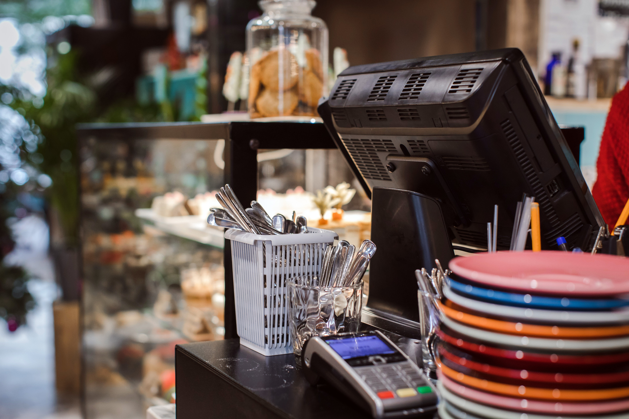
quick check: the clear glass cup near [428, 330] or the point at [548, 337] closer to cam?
Closer: the point at [548, 337]

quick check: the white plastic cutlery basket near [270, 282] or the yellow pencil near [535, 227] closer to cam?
Closer: the yellow pencil

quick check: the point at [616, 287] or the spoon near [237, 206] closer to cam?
Closer: the point at [616, 287]

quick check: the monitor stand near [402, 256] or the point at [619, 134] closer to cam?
Closer: the monitor stand near [402, 256]

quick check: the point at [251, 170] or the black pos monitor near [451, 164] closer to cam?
Closer: the black pos monitor near [451, 164]

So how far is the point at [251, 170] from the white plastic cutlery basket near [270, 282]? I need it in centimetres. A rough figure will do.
I'd say 23 centimetres.

